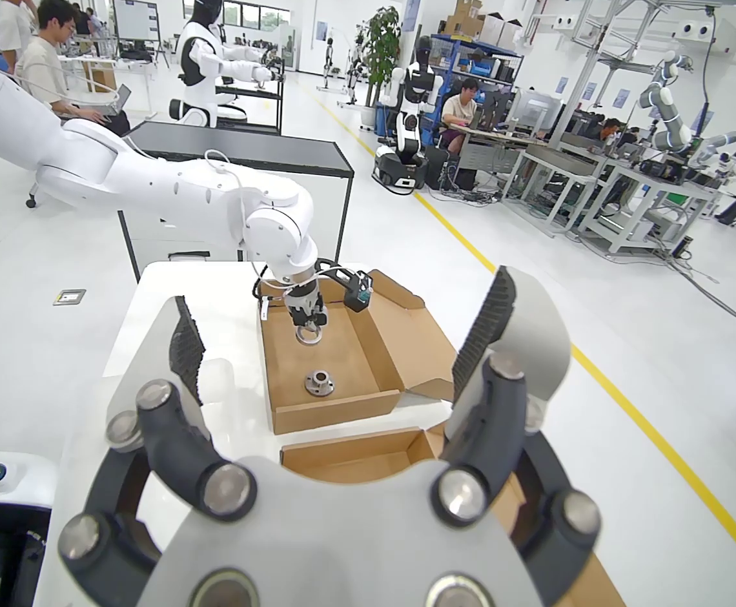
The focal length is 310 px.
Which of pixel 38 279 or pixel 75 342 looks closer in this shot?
pixel 75 342

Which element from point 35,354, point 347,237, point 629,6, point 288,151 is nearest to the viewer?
point 288,151

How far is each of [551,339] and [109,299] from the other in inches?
82.95

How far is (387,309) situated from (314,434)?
0.348 metres

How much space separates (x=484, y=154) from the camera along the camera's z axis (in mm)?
3850

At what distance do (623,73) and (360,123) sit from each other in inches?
149.33

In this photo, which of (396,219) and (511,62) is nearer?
(396,219)

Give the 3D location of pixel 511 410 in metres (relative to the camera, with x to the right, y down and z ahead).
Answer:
(0.031, 0.024, 0.072)

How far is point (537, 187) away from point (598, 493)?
12.840 ft

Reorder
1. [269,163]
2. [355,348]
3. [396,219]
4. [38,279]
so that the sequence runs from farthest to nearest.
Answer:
[396,219] > [38,279] > [269,163] > [355,348]

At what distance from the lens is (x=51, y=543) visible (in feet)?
1.081

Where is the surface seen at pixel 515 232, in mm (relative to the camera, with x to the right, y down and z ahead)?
(1534, -748, 3312)

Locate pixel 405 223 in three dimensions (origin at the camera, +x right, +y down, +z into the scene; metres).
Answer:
(0.317, -0.732, 2.869)

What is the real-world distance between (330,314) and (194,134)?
2.779 feet

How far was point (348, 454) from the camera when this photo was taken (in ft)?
1.541

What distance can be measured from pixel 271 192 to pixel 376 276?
0.419 metres

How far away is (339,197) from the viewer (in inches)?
40.32

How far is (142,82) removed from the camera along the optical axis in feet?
12.705

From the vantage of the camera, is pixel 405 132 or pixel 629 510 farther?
pixel 405 132

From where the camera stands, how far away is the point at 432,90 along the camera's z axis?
10.261 feet

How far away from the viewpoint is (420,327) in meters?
0.826

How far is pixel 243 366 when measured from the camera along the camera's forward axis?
1.888 feet

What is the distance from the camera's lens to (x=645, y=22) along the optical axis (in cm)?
308.7
